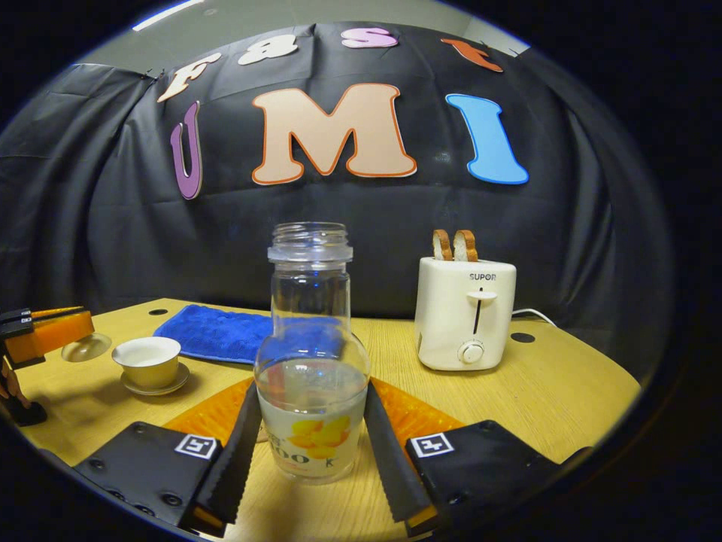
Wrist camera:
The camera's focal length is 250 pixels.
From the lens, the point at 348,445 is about 107 mm away.
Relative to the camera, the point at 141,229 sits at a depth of 508 mm.
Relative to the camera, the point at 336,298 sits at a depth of 104 mm.
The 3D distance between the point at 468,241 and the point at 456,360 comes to 199 mm.
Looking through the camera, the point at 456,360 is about 285 mm away.
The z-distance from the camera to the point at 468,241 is 350 mm.
